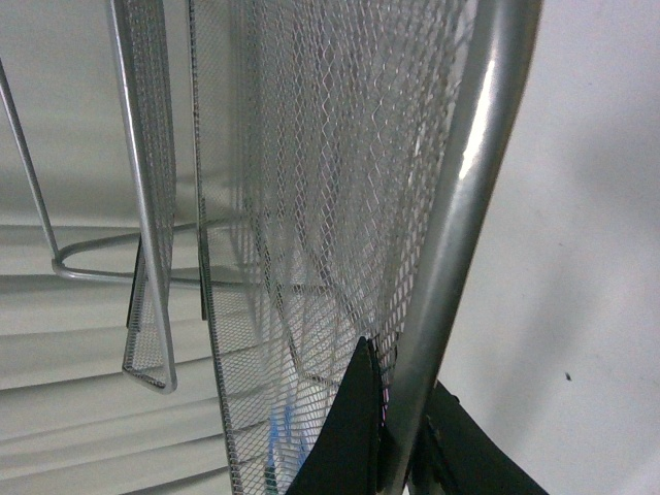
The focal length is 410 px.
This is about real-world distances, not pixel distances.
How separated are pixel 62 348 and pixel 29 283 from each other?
0.388 feet

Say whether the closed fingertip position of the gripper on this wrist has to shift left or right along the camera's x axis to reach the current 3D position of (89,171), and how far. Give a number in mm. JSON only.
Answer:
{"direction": "left", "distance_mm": 282}

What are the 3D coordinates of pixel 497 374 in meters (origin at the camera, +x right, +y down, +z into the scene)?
(0.085, 0.062, 0.207)

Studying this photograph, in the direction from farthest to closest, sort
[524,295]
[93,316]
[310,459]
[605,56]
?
[93,316] → [524,295] → [605,56] → [310,459]

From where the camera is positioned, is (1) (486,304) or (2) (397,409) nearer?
(2) (397,409)

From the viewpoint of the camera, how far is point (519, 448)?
196 millimetres

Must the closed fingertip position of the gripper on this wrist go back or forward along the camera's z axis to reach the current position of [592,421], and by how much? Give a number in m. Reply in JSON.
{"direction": "forward", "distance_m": 0.059}

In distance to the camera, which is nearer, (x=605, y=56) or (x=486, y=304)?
(x=605, y=56)

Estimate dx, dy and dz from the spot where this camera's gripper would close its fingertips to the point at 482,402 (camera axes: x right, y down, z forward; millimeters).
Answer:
(73, 58, 119)

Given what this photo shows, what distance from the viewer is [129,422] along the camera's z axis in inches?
26.31

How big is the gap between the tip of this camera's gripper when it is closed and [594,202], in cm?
11.5

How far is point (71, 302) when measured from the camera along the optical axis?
0.507 m

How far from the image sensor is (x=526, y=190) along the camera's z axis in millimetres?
184

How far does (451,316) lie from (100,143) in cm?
49.1

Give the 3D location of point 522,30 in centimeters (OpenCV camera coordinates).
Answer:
(2.5, -2.9, 5.4)

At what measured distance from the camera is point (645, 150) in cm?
13.7

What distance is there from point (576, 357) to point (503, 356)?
0.135ft

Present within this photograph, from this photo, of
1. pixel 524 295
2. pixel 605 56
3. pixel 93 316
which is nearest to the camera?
pixel 605 56

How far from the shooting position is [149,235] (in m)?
0.178

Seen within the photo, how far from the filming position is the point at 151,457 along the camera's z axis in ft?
2.437

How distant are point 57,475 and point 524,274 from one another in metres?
0.814

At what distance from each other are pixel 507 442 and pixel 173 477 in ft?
2.614

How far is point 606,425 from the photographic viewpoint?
0.154 m

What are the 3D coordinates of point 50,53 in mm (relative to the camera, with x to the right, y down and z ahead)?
(-271, -193, 393)

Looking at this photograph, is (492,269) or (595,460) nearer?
(595,460)

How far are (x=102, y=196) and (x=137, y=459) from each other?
1.681ft

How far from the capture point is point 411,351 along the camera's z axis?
0.226ft
